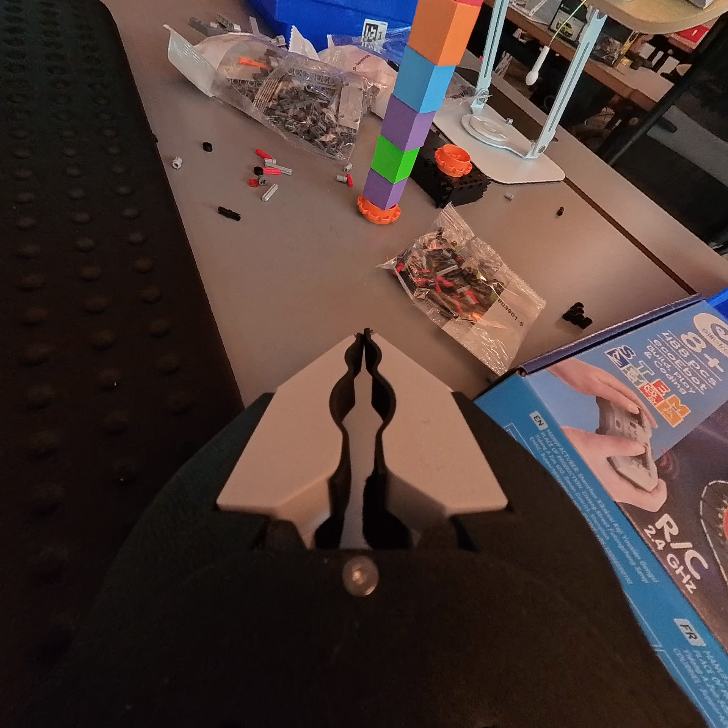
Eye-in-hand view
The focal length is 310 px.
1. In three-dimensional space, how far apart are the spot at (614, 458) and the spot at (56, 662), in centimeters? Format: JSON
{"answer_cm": 21.6}
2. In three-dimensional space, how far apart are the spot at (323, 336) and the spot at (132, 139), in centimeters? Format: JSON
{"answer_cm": 20.1}
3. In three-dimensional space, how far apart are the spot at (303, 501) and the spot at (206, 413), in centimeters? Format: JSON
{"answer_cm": 9.5}
